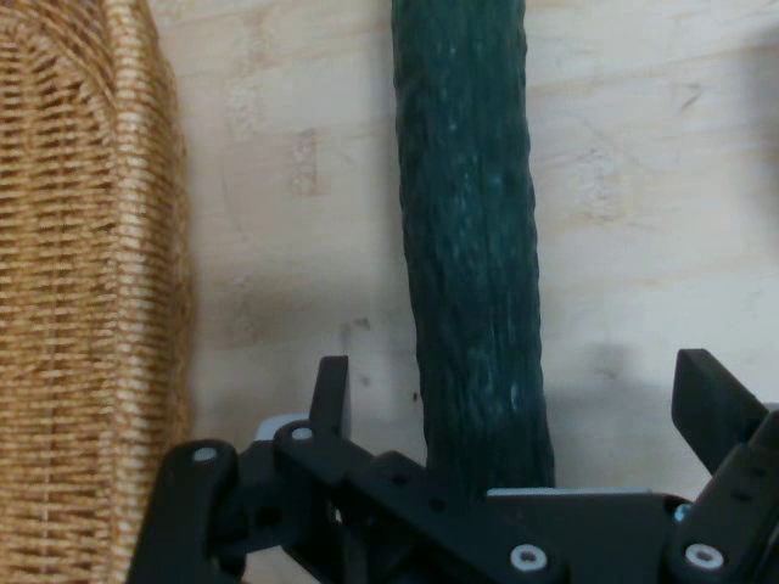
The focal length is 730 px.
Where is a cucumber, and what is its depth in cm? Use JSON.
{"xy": [464, 140], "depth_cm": 20.4}
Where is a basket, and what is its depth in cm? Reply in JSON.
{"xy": [95, 291], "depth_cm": 24.9}
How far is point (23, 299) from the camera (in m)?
0.251
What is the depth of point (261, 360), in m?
0.243
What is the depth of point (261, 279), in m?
0.247
